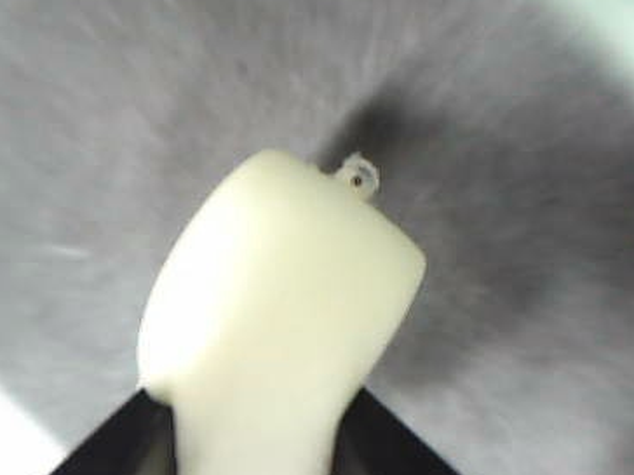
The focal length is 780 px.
<question>What depth does the camera see pixel column 178, row 247 at in mm? Tell me briefly.</question>
<answer>116 millimeters.</answer>
<question>How far is the smooth cream-white bun @ column 277, row 331 from me, looking through this camera in mm? Tell me briefly.</question>
<answer>105 millimeters from the camera.</answer>
<question>I'm trying to figure out if pixel column 117, row 401 or pixel column 511, row 314 is closer to the camera. Which? Tell me briefly.</question>
<answer>I'd say pixel column 511, row 314.</answer>
<question>Would you say pixel column 373, row 294 lies more than 160 millimeters from where the camera is? Yes or no?</question>
<answer>No</answer>
